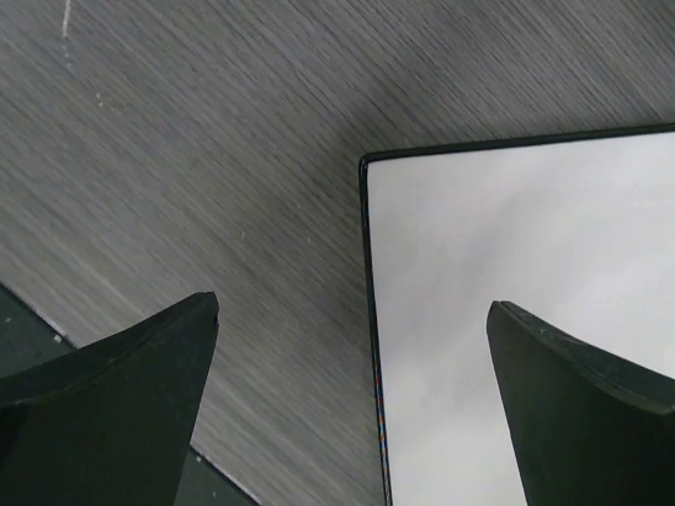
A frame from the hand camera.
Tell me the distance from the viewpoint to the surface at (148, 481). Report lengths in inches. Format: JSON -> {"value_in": 4.2}
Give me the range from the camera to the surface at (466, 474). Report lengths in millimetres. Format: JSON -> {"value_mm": 211}
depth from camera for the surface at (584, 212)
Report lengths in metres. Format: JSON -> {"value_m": 0.193}
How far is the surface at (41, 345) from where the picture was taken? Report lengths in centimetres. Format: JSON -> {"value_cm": 20.2}
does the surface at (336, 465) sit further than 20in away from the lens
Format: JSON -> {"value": false}
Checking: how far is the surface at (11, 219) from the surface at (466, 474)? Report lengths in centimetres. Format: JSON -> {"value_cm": 21.8}
